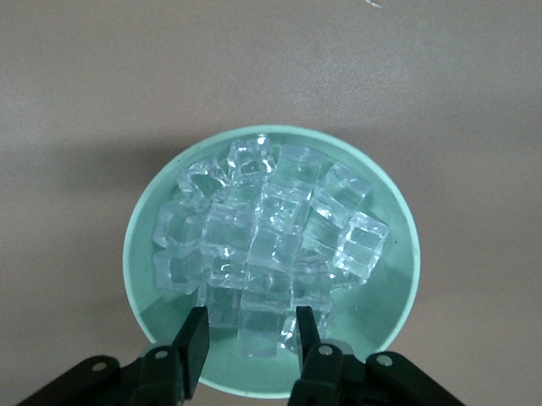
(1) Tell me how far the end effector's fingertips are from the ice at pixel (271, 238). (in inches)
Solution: 1.7 in
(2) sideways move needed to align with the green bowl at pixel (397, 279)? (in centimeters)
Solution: Right 7.0 cm
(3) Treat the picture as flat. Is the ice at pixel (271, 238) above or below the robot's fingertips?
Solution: Above
